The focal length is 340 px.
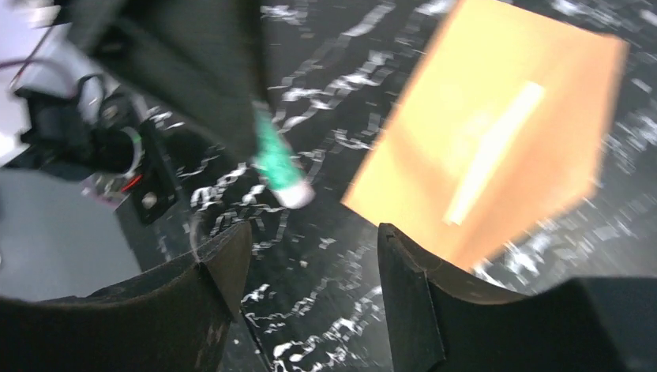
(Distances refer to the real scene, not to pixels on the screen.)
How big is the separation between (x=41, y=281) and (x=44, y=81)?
336 millimetres

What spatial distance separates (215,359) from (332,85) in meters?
0.294

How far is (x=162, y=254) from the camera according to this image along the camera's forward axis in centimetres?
44.2

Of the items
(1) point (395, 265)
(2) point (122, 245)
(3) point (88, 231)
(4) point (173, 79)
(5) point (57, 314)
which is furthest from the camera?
(3) point (88, 231)

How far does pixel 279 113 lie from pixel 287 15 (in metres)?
0.109

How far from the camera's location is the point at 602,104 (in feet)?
0.832

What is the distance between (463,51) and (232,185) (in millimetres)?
277

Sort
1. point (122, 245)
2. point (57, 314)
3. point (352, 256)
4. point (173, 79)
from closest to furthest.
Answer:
point (57, 314) < point (173, 79) < point (352, 256) < point (122, 245)

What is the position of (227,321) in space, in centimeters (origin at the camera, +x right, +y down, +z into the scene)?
(-3.4, 4.6, 11.5)

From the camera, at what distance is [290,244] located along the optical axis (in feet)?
1.193

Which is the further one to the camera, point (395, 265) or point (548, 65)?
point (548, 65)

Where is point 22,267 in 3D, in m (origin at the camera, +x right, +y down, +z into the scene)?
(-0.529, 0.141, 0.586)

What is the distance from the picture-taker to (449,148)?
297 millimetres

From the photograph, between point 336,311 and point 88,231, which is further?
point 88,231

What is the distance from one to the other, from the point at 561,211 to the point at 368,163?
0.163 meters

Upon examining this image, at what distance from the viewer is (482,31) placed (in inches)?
11.46

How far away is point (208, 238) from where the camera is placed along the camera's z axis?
0.412 m

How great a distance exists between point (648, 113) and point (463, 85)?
0.427 ft

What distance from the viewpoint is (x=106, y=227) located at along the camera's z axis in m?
0.493

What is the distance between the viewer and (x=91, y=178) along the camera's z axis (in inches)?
20.09

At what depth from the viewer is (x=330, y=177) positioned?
1.139ft

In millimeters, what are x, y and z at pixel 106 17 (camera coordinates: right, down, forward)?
(-77, -58, 118)

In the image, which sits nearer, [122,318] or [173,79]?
[122,318]
